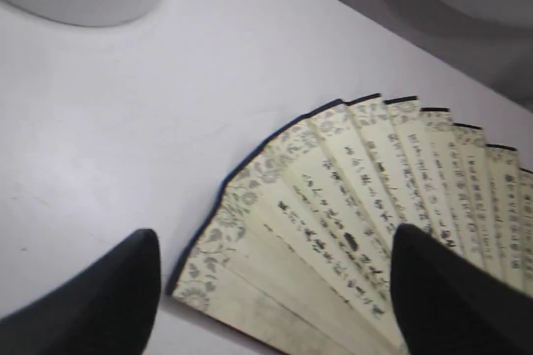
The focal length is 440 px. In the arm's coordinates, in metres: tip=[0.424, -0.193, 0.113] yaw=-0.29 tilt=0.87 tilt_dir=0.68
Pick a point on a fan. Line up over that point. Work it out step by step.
Fan: at (373, 166)
Going straight down, the gripper lands at: (118, 283)
Gap right in the picture: about 0.204 m
Gap up in the picture: about 0.102 m
Picture right, in the arm's axes = (cos(yaw), sin(yaw)) = (cos(-0.29), sin(-0.29)) = (0.958, -0.286)
Picture up, in the arm's axes = (-sin(yaw), cos(yaw)) = (0.286, 0.958)
Move = gap right * picture right + gap up * picture up = 0.204 * (0.958, -0.286) + 0.102 * (0.286, 0.958) = (0.225, 0.039) m
Goal = tip + move = (0.424, -0.193) + (0.225, 0.039) = (0.649, -0.154) m
Length of the move = sqrt(0.225^2 + 0.039^2) = 0.228 m
Lined up before the move (within 0.02 m)? 0.228 >= 0.02, so no
